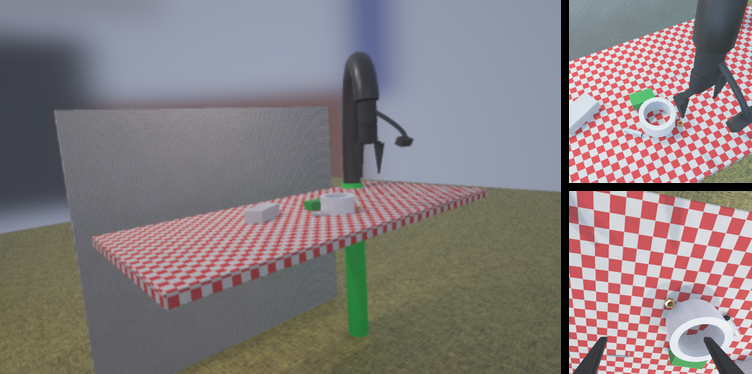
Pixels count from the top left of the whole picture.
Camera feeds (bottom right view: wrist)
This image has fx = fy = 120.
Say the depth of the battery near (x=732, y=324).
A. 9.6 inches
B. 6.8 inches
A
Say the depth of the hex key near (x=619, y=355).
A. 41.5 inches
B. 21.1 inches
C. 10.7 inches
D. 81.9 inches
C
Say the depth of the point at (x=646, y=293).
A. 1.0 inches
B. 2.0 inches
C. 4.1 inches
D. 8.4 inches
D
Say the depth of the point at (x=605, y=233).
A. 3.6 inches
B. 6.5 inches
B
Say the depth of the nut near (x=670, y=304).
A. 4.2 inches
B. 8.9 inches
B
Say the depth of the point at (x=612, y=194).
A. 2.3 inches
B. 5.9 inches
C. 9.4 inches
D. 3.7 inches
B
